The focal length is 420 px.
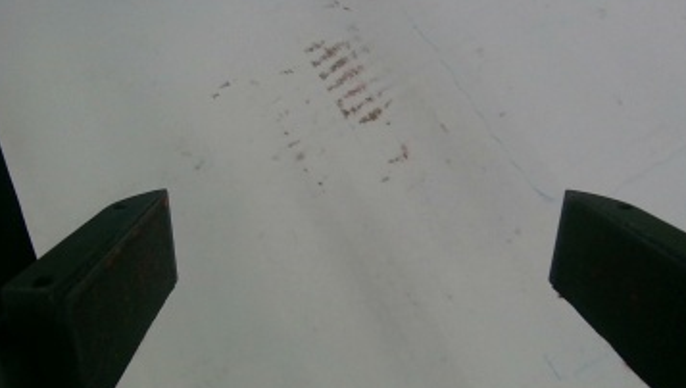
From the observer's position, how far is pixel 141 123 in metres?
0.284

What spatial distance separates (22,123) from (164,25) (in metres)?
0.125

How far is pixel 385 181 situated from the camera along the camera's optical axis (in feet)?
0.883

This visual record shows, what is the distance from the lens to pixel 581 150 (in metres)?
0.270

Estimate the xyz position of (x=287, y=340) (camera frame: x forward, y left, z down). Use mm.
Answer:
(249, 33, 87)

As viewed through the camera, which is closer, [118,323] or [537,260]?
[118,323]

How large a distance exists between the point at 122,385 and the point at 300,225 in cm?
14.4

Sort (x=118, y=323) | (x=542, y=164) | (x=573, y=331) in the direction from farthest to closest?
(x=542, y=164)
(x=573, y=331)
(x=118, y=323)

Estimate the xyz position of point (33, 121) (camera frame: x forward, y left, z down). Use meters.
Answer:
(0.287, 0.224, -0.052)

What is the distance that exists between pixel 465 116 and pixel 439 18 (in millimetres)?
76

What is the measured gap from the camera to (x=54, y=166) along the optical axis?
0.279 metres

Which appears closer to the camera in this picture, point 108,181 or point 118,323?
point 118,323

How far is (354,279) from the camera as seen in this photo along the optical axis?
0.256m

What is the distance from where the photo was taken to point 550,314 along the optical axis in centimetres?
24.8

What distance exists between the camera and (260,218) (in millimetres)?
266

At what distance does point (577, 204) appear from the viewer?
8.9cm

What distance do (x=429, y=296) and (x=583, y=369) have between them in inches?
3.60

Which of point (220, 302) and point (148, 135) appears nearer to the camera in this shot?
point (220, 302)

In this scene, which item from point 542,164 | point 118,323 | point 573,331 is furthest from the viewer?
point 542,164

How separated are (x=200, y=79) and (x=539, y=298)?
26.1 centimetres

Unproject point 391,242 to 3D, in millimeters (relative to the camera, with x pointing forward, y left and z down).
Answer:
(260, -29, 30)

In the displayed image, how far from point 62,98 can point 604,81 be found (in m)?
0.376

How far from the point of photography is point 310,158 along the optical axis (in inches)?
10.79
